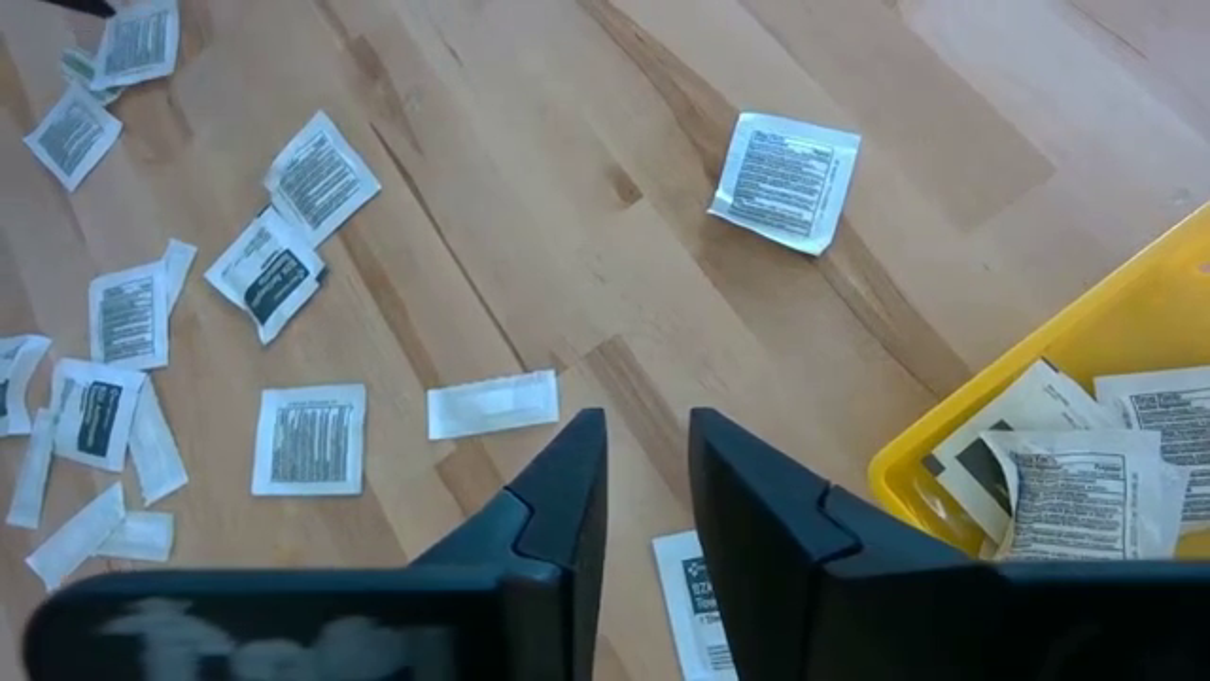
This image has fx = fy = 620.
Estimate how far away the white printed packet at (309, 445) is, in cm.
28.7
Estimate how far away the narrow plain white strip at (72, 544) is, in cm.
32.4
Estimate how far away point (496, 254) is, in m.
0.28
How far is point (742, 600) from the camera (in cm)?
8.1
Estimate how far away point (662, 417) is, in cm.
25.2
